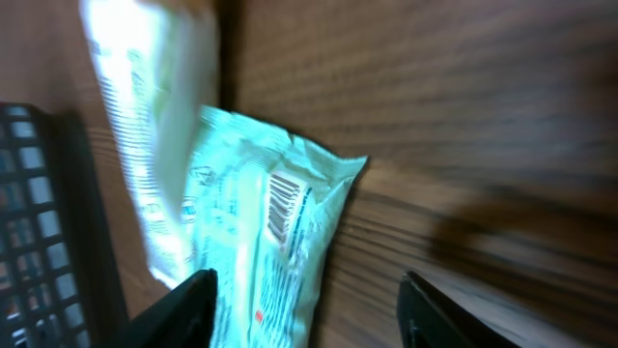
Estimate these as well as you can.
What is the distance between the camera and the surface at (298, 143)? about 12 cm
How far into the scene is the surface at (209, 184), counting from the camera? about 14 cm
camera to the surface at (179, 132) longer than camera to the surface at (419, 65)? yep
